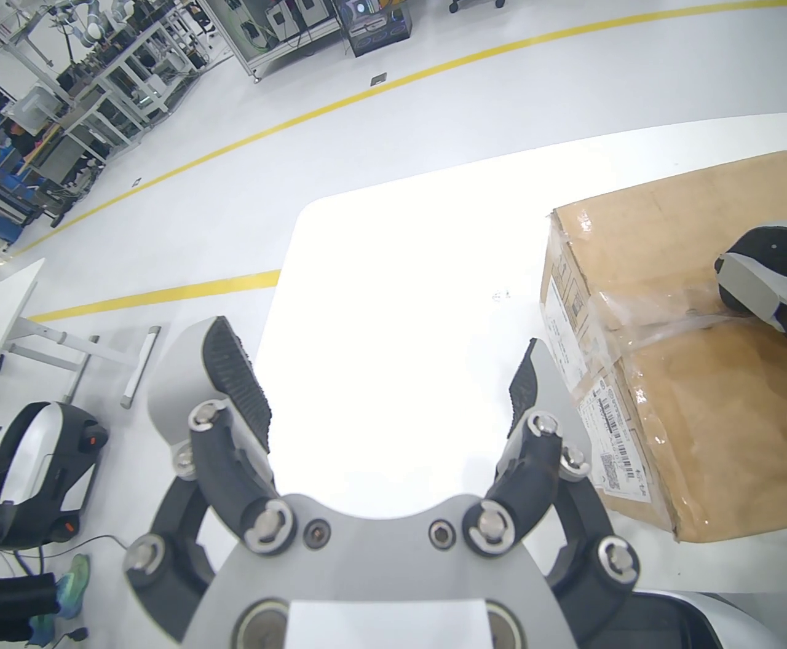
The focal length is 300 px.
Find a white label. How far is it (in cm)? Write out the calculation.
Pixel: (618, 472)
Edge pixels: (589, 392), (626, 498)
Apparent span = √((626 - 589)² + (498 - 392)²) = 112 px
Physical span ≈ 8.2 cm
Distance from the camera = focal length · physical span / apparent span = 300 · 8.2 / 112 = 22.0 cm
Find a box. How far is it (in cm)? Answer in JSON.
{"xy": [679, 386], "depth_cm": 16.5}
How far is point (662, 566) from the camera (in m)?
0.237
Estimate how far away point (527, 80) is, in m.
1.445
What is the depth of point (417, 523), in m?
0.061
